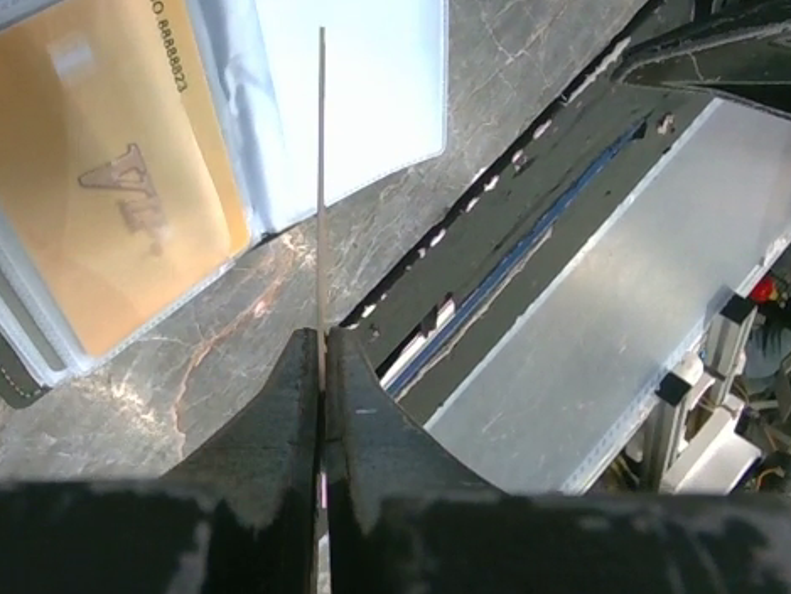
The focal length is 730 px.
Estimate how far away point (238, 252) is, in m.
0.205
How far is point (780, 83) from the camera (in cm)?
19.1
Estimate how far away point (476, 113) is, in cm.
27.1
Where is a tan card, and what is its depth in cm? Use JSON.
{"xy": [75, 98], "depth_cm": 14.7}
